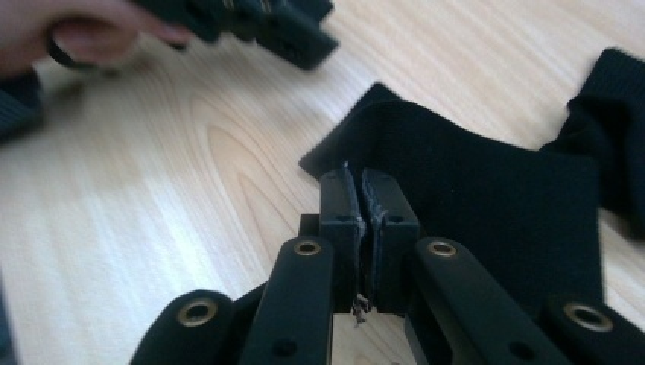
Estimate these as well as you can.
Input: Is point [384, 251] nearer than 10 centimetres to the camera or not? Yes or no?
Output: yes
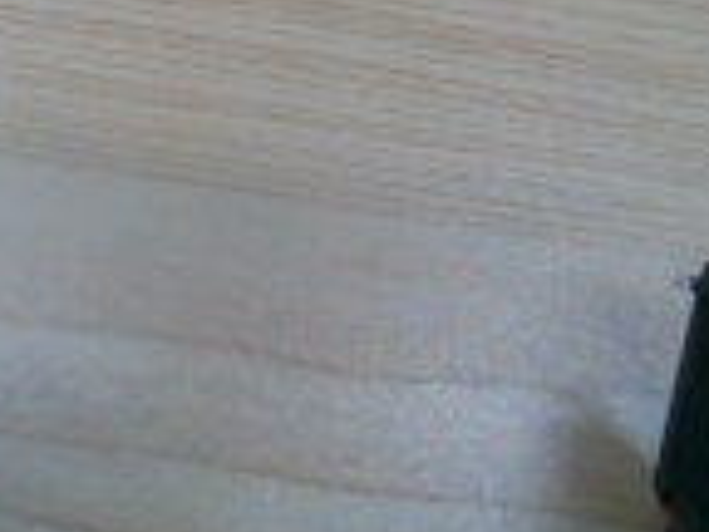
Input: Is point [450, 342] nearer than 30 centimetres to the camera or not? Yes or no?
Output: yes
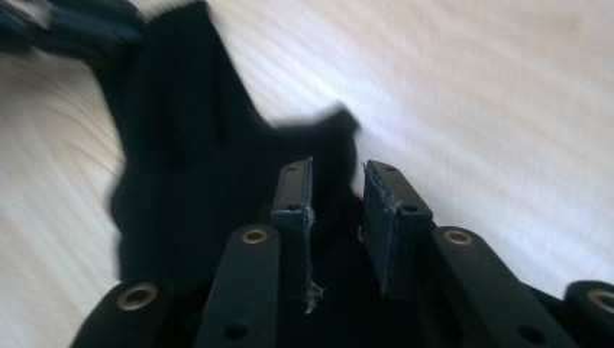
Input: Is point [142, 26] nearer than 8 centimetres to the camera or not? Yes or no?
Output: no
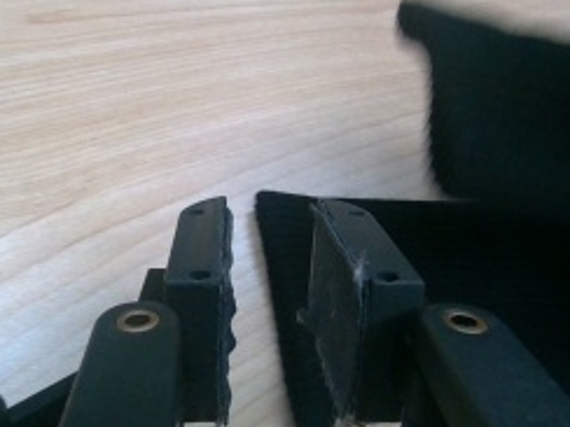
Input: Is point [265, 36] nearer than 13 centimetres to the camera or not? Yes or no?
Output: no
